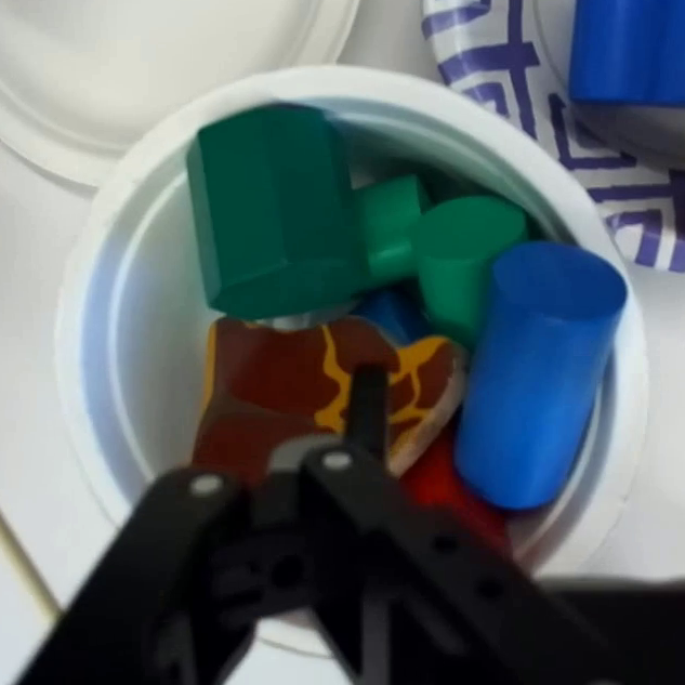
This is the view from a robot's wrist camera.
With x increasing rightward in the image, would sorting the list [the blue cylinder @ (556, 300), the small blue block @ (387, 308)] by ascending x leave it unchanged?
no
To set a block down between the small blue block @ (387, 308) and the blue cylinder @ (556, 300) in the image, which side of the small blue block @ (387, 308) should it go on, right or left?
right
